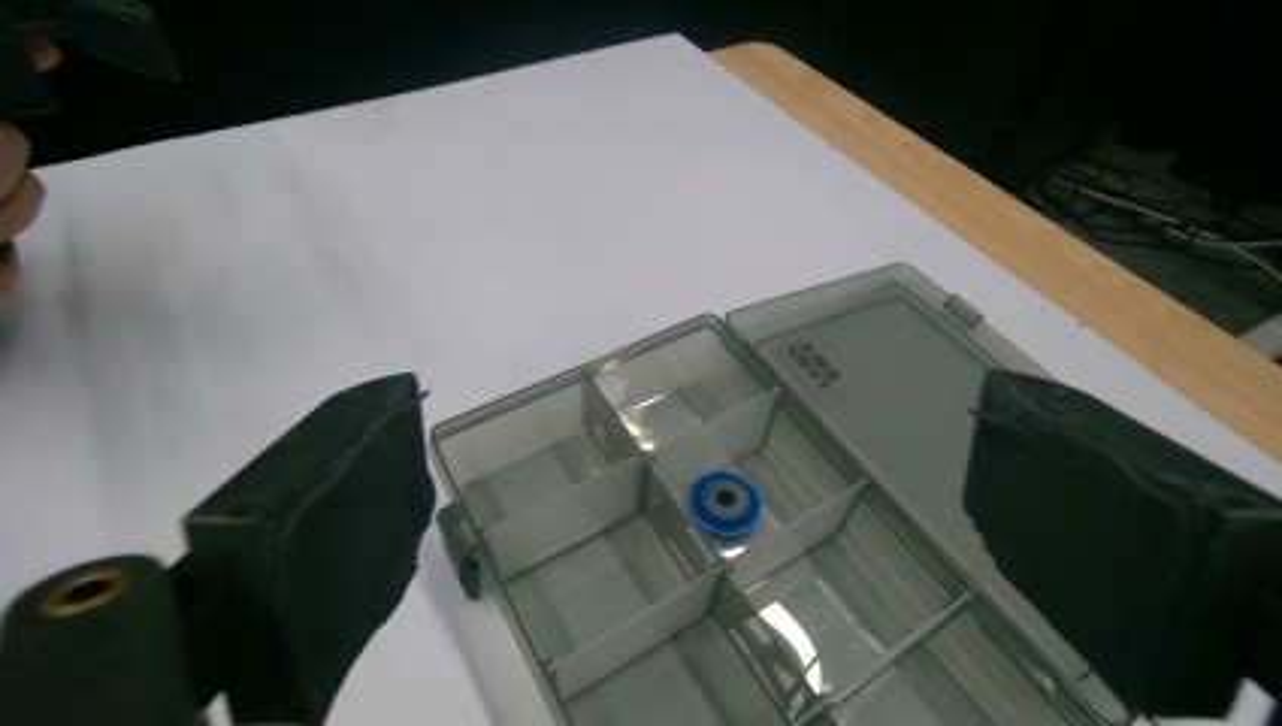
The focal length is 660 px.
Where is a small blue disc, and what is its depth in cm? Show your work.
Location: (724, 494)
Edges: (725, 473), (725, 536)
Size in pixels = 536 − 473 = 63 px
Actual size ≈ 2.7 cm
Distance from the camera = focal length × actual size / size in pixels = 660 × 2.7 / 63 = 28.3 cm
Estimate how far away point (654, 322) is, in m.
0.34
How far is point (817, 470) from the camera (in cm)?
27.7
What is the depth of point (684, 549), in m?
0.24
